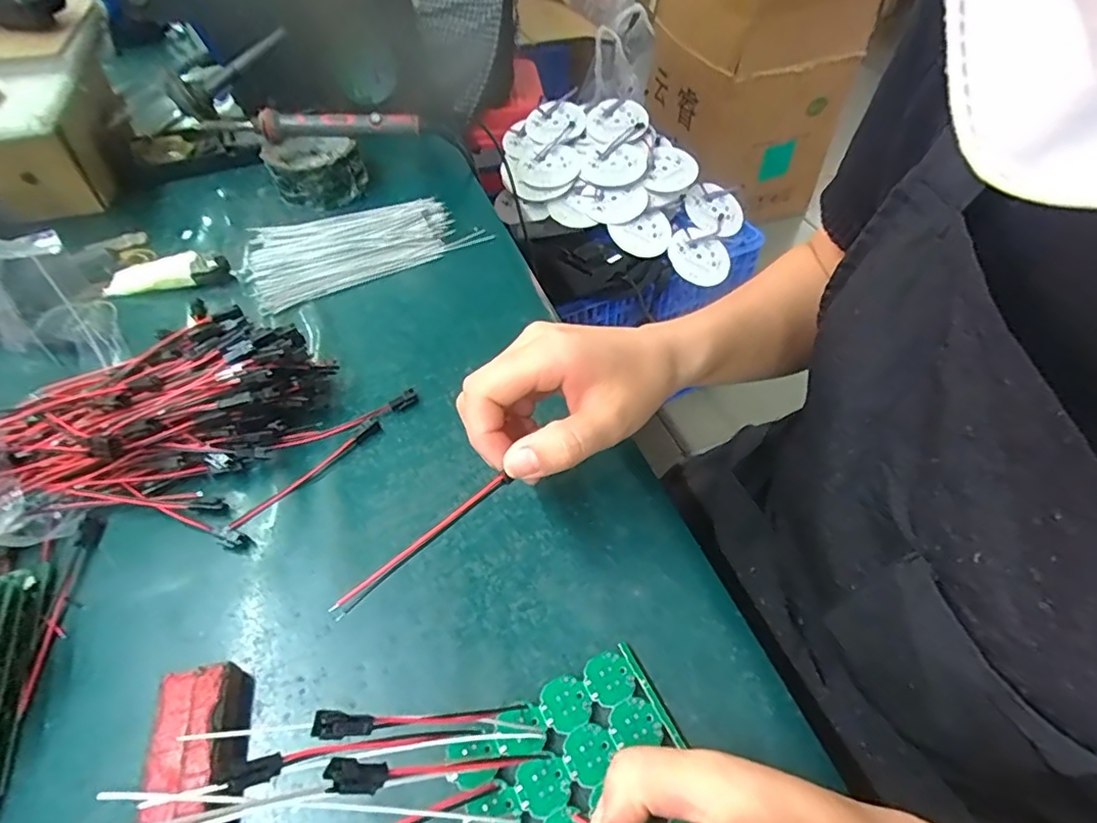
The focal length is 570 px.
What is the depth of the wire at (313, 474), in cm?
33.9
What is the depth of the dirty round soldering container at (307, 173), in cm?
52.5
